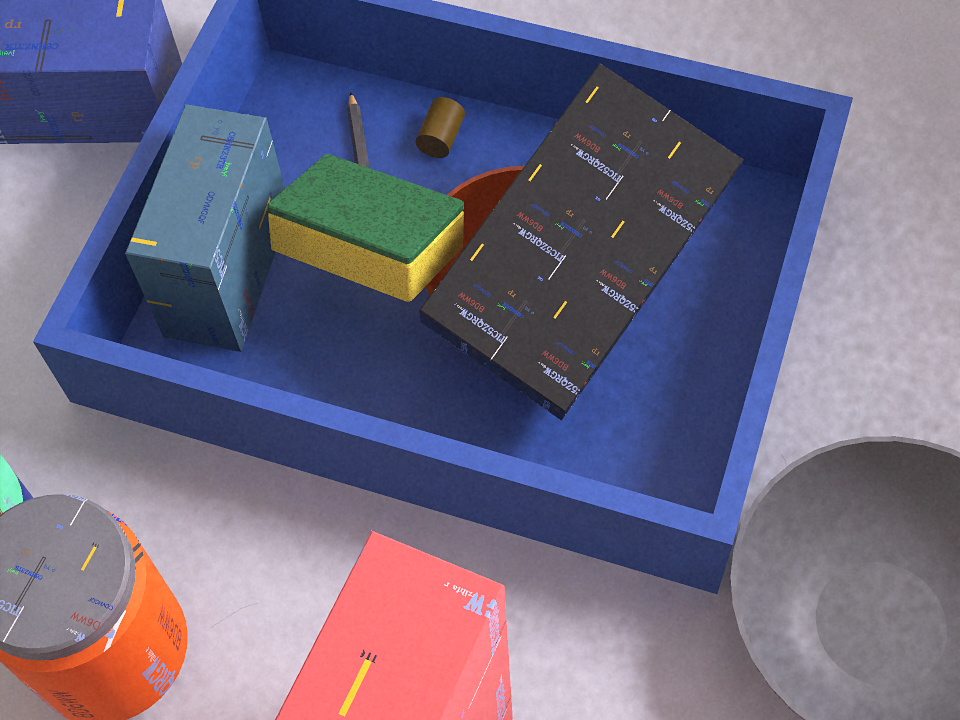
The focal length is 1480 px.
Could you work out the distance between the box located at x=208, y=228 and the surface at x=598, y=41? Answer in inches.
10.7
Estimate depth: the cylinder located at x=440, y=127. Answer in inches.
37.5
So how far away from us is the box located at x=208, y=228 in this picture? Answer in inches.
32.8
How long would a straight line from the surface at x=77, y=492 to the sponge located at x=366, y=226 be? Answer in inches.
9.1
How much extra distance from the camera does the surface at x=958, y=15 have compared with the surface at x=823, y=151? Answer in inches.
5.6
